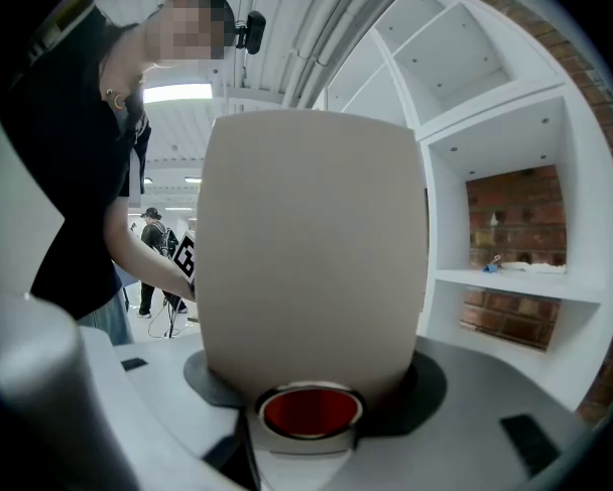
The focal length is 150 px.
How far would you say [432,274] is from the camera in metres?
0.209

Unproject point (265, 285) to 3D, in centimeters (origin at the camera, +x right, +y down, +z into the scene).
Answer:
(-1.4, 1.4, 5.1)

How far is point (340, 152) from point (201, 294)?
75 mm

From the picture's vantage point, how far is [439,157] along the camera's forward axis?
0.717 feet

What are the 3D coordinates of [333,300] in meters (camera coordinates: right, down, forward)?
(0.009, 0.019, 0.050)

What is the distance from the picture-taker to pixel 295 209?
0.051 m

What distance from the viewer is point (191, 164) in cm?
263.0

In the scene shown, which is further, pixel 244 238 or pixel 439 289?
pixel 439 289

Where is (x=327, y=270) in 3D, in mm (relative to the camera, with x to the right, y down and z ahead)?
(7, 9, 51)

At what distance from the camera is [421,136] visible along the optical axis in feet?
0.700

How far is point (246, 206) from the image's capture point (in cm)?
5.1

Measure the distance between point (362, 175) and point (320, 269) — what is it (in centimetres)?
3.7

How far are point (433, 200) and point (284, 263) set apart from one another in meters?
0.289

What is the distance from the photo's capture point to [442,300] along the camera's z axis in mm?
218

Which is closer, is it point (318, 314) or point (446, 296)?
point (318, 314)

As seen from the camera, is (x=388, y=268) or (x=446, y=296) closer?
(x=388, y=268)

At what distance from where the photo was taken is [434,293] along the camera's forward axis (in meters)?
0.204

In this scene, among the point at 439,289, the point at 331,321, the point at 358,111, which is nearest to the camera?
the point at 331,321

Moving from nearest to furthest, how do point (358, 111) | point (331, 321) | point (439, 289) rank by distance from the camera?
point (331, 321), point (439, 289), point (358, 111)

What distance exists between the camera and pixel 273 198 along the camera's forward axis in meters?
0.051

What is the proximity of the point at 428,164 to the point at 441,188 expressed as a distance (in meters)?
0.048

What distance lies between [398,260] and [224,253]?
0.063 m

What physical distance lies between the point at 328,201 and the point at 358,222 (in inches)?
0.50
